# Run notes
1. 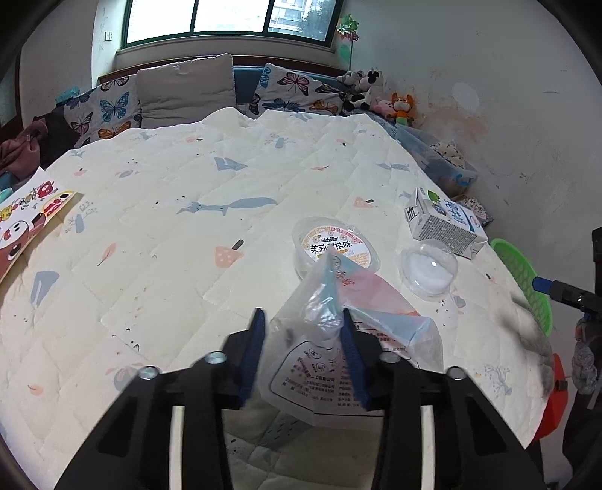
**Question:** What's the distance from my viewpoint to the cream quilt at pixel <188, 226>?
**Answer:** Approximately 0.202 m.

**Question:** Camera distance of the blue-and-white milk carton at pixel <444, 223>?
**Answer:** Approximately 0.227 m.

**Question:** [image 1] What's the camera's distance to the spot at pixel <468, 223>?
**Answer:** Approximately 0.239 m.

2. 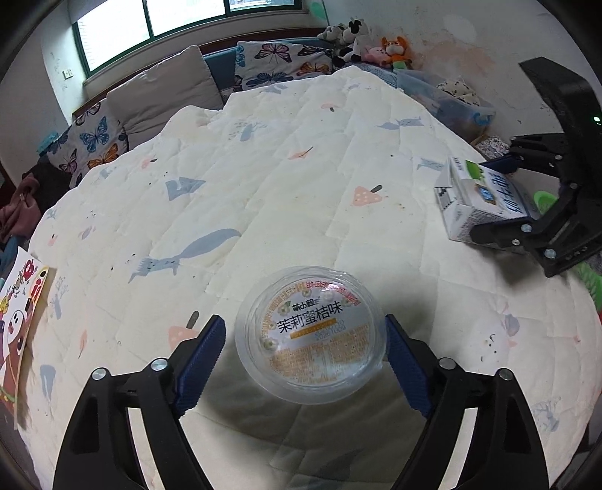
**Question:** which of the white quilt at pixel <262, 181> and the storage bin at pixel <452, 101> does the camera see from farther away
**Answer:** The storage bin.

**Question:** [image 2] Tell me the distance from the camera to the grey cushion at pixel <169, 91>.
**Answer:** Approximately 0.856 m.

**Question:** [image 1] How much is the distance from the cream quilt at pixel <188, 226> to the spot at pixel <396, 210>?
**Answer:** Approximately 0.255 m.

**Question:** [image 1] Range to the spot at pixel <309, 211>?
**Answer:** Approximately 0.247 m.

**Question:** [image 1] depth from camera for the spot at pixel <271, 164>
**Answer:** Approximately 0.300 m.

